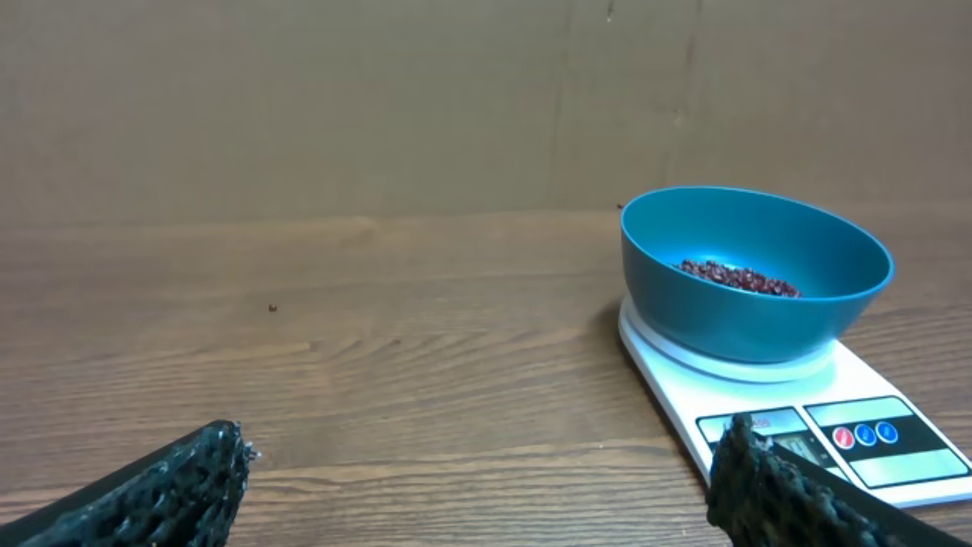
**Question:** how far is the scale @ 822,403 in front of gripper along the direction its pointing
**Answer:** Approx. 17.0 cm.

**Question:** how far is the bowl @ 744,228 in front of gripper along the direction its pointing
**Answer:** Approx. 30.7 cm.

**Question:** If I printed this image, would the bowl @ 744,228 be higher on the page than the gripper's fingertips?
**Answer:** Yes.

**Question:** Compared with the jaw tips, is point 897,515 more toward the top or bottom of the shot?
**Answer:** Bottom.

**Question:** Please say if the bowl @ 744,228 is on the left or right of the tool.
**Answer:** Right.

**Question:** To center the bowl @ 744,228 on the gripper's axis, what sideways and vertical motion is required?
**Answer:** 21.0 cm right, 7.1 cm down.

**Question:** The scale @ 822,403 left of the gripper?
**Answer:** No.

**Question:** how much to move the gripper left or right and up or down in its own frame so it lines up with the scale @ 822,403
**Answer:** 21.0 cm right, 13.5 cm down.

